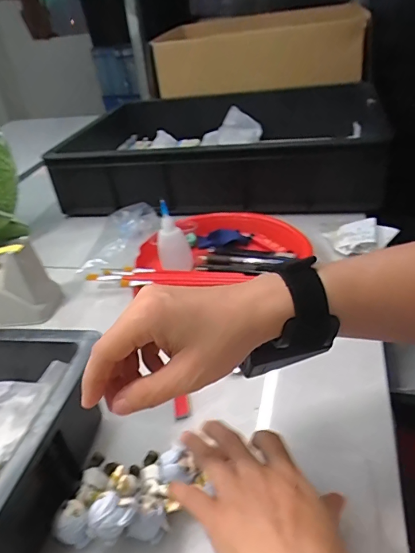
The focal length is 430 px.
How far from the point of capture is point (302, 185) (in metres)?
0.693

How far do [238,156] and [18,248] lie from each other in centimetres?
35.3

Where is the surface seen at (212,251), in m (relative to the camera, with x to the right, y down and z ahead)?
(0.007, -0.038, 0.633)

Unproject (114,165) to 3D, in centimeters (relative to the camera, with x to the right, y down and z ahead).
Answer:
(-15.8, -18.9, 72.9)

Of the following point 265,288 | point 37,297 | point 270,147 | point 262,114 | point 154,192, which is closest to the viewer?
point 265,288

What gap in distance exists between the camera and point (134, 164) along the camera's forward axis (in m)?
0.719

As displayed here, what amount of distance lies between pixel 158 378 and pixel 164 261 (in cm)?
35.5

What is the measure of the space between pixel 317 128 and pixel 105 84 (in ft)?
5.202

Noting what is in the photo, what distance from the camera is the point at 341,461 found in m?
0.356

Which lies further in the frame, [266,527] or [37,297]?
[37,297]

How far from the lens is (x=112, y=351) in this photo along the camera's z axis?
0.825ft

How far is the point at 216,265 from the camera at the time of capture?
599 mm

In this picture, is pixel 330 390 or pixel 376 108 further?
pixel 376 108

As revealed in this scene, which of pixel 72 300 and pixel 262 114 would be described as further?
pixel 262 114

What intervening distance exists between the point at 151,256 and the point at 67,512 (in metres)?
0.368

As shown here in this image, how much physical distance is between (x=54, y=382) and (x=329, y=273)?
0.747ft

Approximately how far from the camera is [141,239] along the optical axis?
67.4 cm

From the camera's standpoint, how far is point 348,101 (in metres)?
0.887

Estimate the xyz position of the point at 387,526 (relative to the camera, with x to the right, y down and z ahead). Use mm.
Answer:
(132, 184, 313)

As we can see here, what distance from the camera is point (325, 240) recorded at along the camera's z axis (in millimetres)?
626

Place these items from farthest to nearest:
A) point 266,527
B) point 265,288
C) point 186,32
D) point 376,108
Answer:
point 186,32 → point 376,108 → point 265,288 → point 266,527

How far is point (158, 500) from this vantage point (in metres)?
0.316

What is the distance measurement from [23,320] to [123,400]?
351 millimetres
